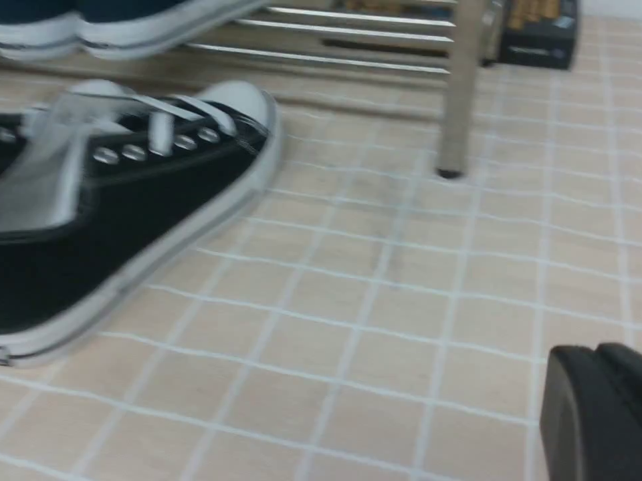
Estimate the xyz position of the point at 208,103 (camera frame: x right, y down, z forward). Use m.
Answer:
(-0.078, -0.096, 0.427)

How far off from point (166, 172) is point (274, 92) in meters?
0.238

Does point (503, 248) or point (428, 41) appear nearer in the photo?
point (503, 248)

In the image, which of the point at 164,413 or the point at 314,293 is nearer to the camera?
the point at 164,413

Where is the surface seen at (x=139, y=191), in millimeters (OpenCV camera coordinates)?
(-103, -28, 349)

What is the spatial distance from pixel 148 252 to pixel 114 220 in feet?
0.108

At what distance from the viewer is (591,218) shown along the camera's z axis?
40.5 centimetres

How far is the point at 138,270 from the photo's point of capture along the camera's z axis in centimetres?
36.2

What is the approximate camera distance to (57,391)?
0.309m

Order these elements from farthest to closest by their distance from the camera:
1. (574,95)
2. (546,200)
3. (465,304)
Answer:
(574,95)
(546,200)
(465,304)

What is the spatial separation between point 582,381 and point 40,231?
27.1cm

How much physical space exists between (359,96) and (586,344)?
0.324 m

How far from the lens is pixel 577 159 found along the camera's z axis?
46.4cm

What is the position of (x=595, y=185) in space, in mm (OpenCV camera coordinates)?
(199, -40, 436)

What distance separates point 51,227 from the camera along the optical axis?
12.05 inches

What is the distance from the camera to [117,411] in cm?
29.7

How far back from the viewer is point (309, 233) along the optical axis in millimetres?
403

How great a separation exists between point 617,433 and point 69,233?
0.937 ft

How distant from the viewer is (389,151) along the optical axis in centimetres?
48.2

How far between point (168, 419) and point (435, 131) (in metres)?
0.323

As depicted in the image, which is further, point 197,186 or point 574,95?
point 574,95

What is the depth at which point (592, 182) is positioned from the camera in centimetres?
43.9

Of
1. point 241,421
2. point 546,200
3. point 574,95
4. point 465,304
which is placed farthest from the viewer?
point 574,95
